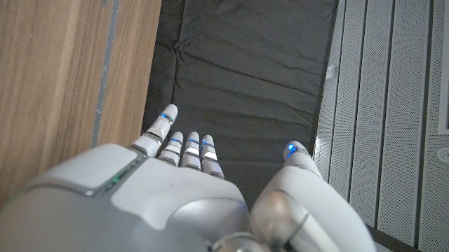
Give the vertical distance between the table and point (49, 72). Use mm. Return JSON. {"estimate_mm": 0}
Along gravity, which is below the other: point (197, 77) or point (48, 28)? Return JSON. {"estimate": "point (48, 28)"}
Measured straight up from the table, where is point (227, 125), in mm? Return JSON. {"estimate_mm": 312}
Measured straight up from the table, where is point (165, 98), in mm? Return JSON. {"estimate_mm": 44}
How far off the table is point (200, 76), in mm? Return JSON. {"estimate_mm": 164}
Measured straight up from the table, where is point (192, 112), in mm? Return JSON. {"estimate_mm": 150}
